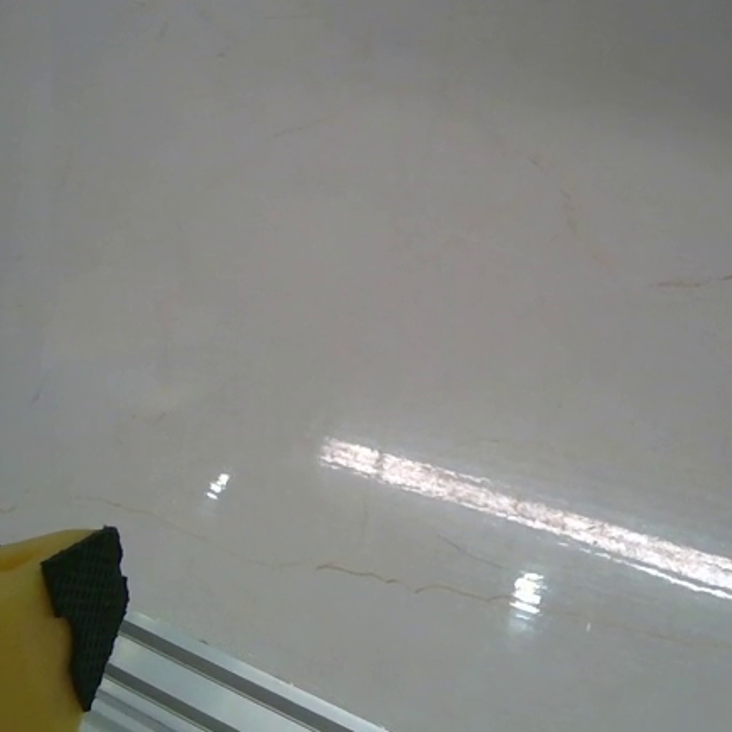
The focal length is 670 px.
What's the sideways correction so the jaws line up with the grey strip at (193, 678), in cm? left: 12.2 centimeters
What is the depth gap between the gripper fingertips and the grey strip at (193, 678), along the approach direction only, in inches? 5.9 inches
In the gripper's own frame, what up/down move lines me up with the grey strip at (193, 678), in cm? down: 24.0 centimeters
